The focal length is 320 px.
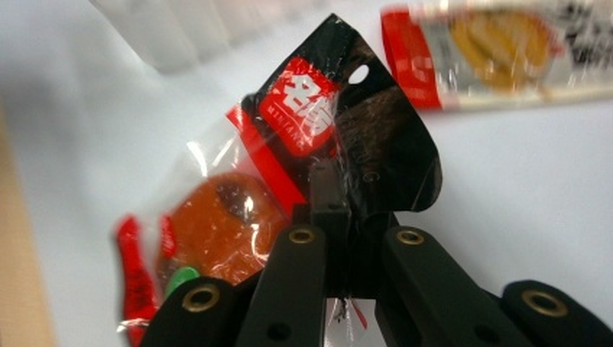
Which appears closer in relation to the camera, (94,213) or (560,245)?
(560,245)

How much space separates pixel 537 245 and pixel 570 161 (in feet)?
0.168

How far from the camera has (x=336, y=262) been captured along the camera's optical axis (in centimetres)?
8.2

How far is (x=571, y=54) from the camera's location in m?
0.171

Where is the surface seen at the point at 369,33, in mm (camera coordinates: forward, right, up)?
(221, 45, 98)

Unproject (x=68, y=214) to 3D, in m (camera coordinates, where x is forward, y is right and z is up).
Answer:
(0.174, -0.132, -0.023)

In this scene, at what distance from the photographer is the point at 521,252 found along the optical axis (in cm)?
13.6

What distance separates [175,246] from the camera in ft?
0.415

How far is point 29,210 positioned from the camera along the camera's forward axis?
7.02 inches

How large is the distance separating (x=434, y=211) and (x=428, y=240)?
8.5 cm

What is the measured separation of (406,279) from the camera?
6.1 cm

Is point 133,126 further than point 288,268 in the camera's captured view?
Yes

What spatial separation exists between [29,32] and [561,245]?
0.410 metres

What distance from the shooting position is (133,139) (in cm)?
19.6

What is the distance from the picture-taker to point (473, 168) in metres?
0.159

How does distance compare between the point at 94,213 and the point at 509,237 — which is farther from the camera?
the point at 94,213

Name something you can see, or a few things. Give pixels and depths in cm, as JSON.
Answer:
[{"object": "packet", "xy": [318, 109], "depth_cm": 10.6}]

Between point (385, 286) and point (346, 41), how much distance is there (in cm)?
8.0
